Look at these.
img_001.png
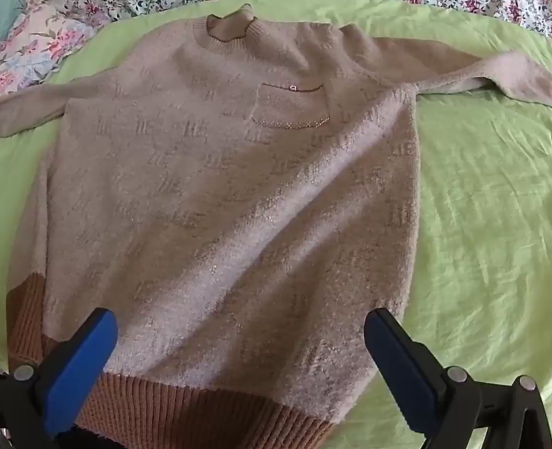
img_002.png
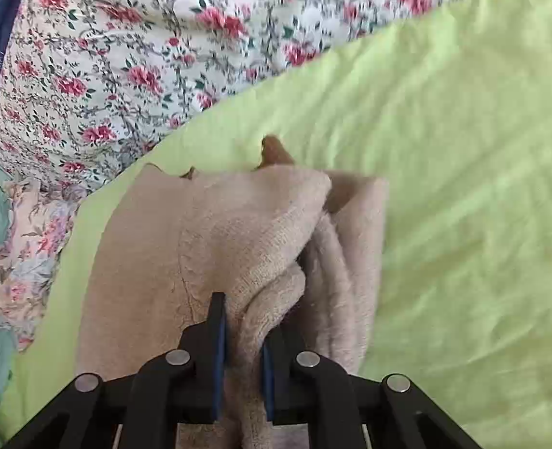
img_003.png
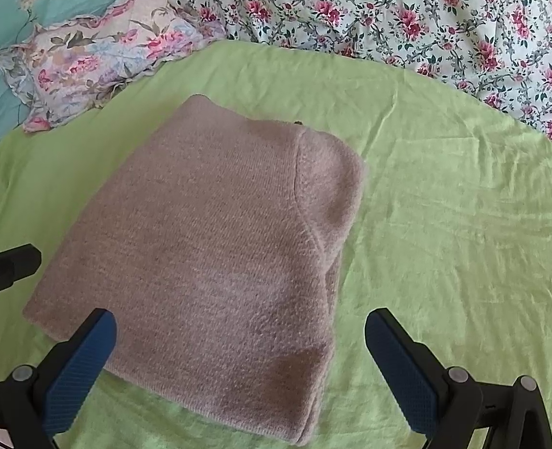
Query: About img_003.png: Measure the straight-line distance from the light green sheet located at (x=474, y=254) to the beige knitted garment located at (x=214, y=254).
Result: ~259 mm
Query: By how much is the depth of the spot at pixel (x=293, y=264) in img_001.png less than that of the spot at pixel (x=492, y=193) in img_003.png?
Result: 112 mm
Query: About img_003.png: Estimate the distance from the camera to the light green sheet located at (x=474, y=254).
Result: ~260 mm
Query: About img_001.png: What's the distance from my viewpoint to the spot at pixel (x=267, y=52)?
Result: ~354 mm
